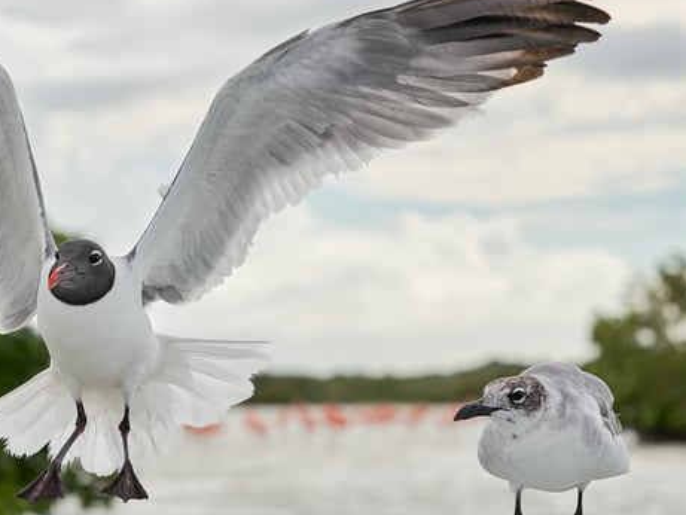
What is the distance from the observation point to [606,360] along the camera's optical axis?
3069 centimetres

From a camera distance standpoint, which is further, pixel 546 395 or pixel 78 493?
pixel 78 493

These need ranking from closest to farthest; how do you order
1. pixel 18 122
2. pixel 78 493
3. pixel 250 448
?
pixel 18 122, pixel 78 493, pixel 250 448

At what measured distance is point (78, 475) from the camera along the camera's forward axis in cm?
1070

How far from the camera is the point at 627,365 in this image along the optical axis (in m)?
30.2

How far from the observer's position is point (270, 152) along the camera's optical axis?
10.5ft

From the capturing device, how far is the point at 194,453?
73.2ft

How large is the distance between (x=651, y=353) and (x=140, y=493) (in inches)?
1100

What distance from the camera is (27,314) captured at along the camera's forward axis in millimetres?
3476

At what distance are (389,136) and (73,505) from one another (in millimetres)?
10250

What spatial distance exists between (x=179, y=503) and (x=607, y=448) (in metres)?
11.7

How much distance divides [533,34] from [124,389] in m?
1.03

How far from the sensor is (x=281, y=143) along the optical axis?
125 inches

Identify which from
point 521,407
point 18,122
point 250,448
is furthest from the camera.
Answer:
point 250,448

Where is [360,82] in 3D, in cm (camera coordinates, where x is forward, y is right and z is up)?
(299, 3, 33)

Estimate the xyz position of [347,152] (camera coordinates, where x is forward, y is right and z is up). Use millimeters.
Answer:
(3175, 8, 212)

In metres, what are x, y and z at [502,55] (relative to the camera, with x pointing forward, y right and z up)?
(2.86, 0.29, 0.36)

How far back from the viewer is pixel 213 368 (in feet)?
10.8

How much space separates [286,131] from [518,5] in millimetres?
618

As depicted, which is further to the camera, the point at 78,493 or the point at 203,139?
the point at 78,493

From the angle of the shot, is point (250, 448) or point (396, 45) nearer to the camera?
point (396, 45)

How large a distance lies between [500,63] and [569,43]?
170 mm

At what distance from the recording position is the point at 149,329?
2.94 metres
